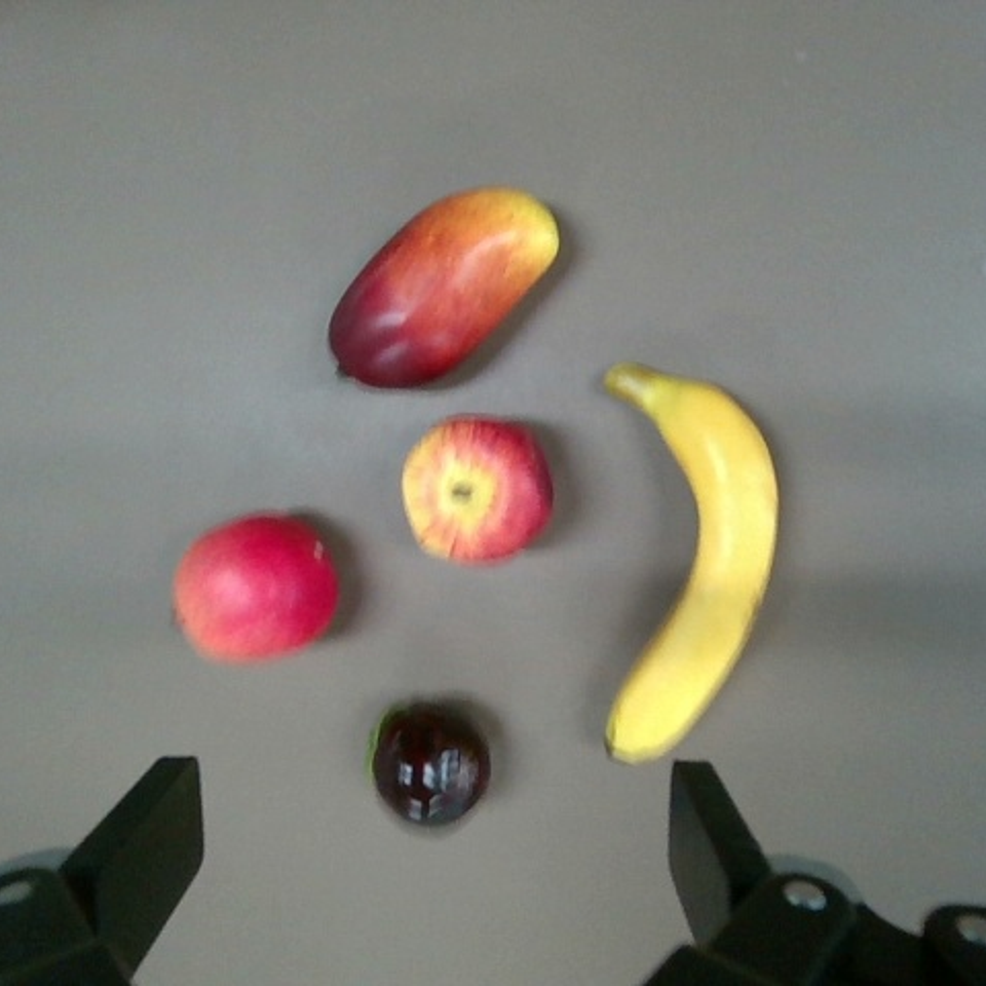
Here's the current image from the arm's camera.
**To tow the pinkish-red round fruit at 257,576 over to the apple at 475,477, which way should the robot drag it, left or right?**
right

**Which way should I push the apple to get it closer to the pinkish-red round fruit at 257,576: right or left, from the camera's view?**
left

